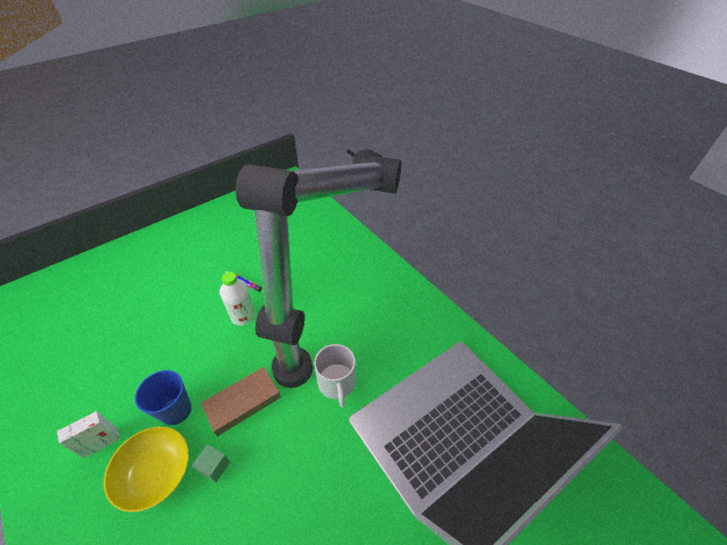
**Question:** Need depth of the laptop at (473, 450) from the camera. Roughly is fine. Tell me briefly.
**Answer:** 30 in from the camera.

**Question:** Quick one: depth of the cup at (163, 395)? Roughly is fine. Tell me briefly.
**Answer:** Approximately 32 in.

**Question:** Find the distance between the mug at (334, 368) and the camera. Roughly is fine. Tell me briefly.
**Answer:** Roughly 35 in.

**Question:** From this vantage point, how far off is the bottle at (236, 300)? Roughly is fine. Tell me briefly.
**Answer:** That's 35 in.

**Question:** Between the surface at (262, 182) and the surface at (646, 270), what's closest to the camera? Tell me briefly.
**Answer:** That's the surface at (262, 182).

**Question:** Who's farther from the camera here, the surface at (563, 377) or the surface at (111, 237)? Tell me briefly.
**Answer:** The surface at (563, 377) is the farther one.

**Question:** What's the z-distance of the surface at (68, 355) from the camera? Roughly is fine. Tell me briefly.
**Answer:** 36 in from the camera.

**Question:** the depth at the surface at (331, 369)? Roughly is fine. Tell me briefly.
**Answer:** Around 35 in.

